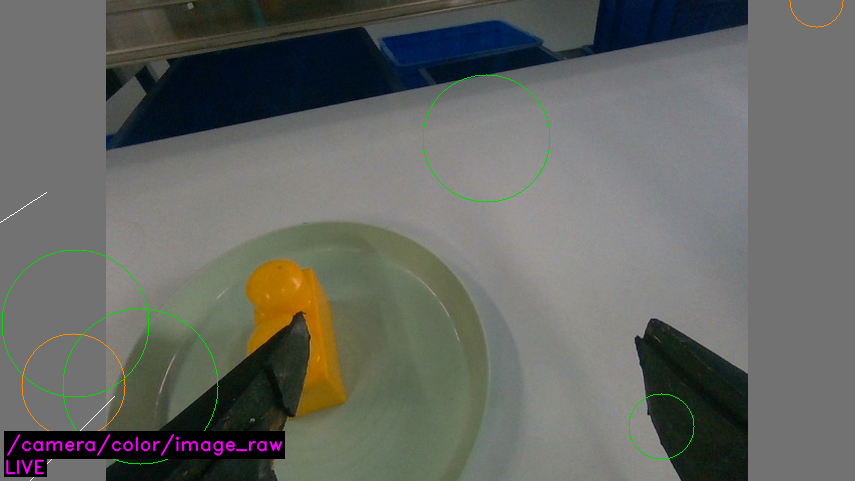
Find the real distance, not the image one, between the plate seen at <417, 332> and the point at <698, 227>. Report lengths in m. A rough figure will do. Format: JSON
{"value_m": 0.21}
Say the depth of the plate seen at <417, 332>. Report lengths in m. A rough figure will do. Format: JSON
{"value_m": 0.23}
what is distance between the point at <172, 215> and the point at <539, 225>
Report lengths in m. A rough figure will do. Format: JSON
{"value_m": 0.27}
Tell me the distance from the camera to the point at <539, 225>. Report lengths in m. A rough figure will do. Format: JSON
{"value_m": 0.28}
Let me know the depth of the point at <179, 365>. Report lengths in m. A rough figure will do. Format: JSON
{"value_m": 0.22}
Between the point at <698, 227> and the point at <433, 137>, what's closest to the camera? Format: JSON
{"value": "point at <698, 227>"}
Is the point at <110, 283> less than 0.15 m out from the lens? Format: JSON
{"value": false}
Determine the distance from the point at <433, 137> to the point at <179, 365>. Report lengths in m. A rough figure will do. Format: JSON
{"value_m": 0.25}
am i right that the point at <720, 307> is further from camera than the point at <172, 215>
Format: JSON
{"value": false}
